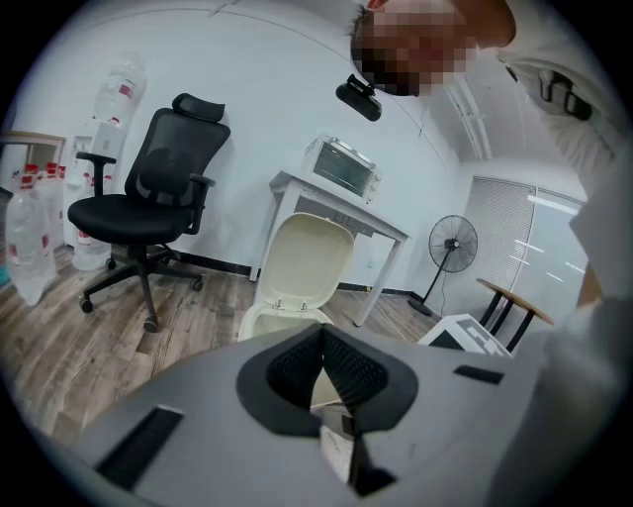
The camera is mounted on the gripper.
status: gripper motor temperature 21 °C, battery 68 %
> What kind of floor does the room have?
Wood-look plank flooring
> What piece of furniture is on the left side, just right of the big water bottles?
A black office chair
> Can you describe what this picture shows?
A wide-angle view from a gripper shows a white-walled room with a black office chair, large water bottles, an open-lidded bin, a toaster oven on a white table and a fan, while a person with a blurred face leans in at the top right.
> Give the depth of the fan near (452, 243) relative to the camera. In metres, please.
1.60
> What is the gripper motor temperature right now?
21 °C
> Can you estimate how far the fan near (452, 243) is from the oven near (340, 169) in metres?
1.94
> How far into the scene is the oven near (340, 169), counting from the camera in metres?
0.68
